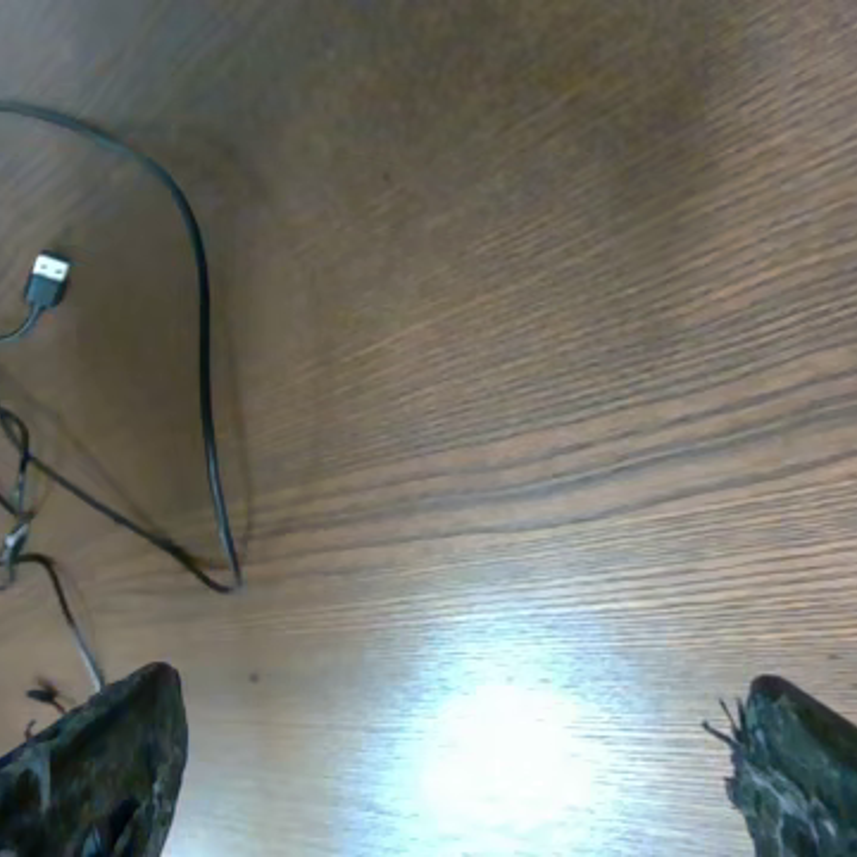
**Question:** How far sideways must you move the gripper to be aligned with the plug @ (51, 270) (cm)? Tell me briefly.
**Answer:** To line the gripper up with the plug @ (51, 270), it needs to move 19.4 centimetres left.

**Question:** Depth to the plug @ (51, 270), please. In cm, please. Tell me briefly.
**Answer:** In camera coordinates, the plug @ (51, 270) has a depth of 35.3 centimetres.

